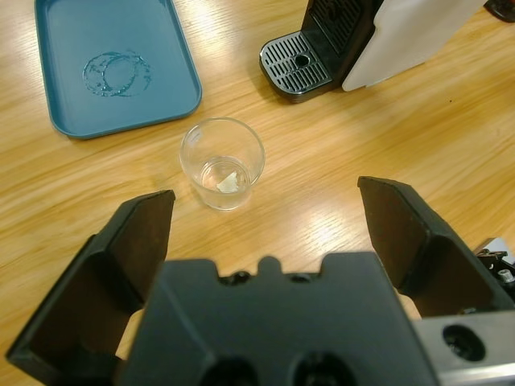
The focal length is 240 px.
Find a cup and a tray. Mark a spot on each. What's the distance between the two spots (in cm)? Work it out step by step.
Cup: at (223, 163), depth ≈ 28.8 cm
Tray: at (113, 65), depth ≈ 29.2 cm
Gap in the image plane ≈ 18.3 cm
Depth gap = 29.2 − 28.8 = 0.4 cm
Total distance = √(gap in the image plane² + depth gap²) = √(18.3² + 0.4²) = 18.3 cm
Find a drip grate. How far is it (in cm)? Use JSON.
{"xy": [297, 66], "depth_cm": 30.4}
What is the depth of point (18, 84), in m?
0.270
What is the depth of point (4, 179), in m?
0.248
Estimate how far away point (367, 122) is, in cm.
33.2
